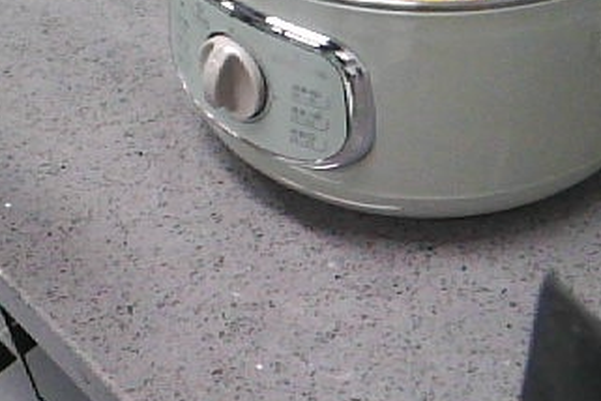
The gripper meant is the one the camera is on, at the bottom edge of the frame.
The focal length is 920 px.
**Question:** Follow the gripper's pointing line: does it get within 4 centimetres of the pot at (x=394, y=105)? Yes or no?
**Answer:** No.

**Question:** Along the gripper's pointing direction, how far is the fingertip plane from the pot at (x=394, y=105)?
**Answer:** Around 253 millimetres to go.

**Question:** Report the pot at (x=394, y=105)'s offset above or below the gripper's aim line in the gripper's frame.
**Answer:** You'd move 50 millimetres down.

